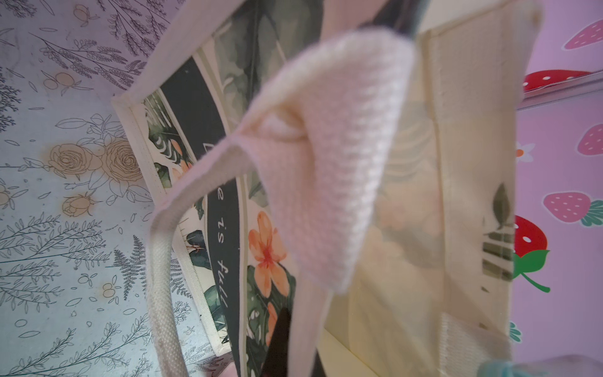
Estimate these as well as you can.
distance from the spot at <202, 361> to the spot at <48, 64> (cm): 32.2
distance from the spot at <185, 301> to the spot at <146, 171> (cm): 14.4
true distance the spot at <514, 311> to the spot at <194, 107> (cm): 80.1
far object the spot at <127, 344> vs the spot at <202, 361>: spot at <202, 361>
